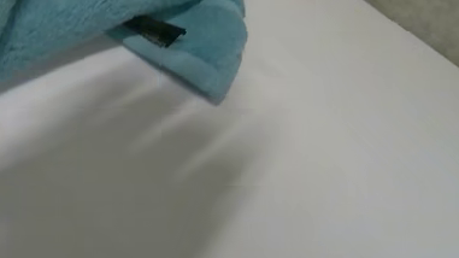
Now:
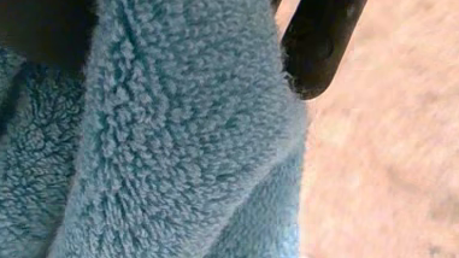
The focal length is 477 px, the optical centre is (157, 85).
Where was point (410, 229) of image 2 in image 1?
out of view
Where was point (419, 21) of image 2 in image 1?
out of view
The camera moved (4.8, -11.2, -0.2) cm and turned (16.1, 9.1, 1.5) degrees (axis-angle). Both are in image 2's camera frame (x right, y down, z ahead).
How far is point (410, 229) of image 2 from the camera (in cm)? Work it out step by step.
In image 1: out of view, so can't triangulate
Depth ≈ 56.9 cm
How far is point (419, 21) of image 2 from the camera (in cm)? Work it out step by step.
In image 1: out of view, so can't triangulate
Depth ≈ 54.7 cm
